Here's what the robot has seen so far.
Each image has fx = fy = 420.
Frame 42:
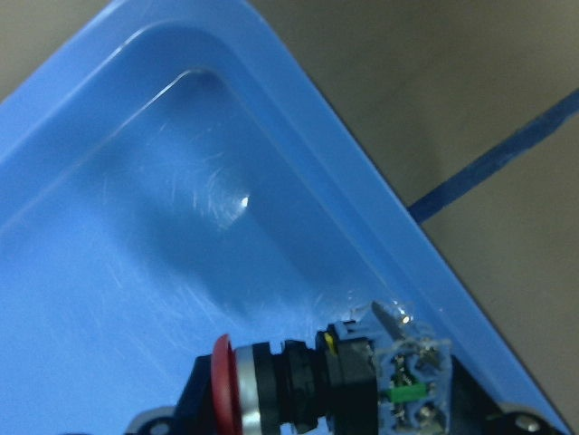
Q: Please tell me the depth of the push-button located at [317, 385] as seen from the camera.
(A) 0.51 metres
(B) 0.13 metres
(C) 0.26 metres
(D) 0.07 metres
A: B
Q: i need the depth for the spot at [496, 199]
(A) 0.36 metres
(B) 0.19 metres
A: B
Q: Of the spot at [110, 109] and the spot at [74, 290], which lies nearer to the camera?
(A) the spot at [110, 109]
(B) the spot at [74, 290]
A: A
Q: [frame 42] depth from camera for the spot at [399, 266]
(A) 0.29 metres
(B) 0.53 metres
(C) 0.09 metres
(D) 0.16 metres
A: D
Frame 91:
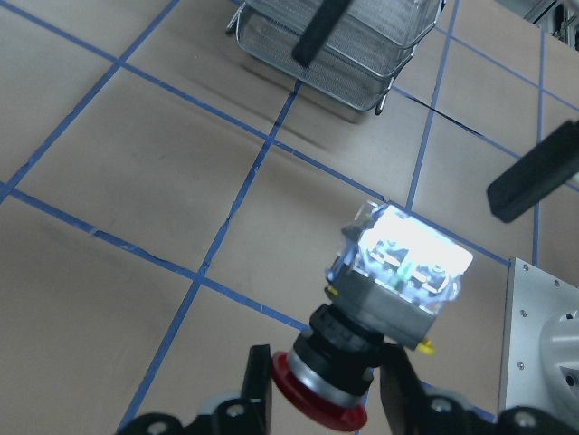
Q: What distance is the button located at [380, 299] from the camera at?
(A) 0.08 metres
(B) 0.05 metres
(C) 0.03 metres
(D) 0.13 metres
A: D
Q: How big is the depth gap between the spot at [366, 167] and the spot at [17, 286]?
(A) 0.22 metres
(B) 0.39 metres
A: A
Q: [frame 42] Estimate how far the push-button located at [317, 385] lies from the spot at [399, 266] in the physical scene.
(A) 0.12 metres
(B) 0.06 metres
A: B
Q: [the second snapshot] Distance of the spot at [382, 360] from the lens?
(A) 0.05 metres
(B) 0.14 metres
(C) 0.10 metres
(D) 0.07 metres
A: B
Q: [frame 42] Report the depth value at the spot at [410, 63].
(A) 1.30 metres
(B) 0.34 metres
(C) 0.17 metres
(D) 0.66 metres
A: C
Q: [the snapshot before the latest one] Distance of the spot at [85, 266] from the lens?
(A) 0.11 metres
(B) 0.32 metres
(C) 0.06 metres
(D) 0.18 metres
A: D
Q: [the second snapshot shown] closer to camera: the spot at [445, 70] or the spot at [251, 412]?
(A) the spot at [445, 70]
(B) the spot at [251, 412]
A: B
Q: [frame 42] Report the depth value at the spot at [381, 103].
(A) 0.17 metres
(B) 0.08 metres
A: A
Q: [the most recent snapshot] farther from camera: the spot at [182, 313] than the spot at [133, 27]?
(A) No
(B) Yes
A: A
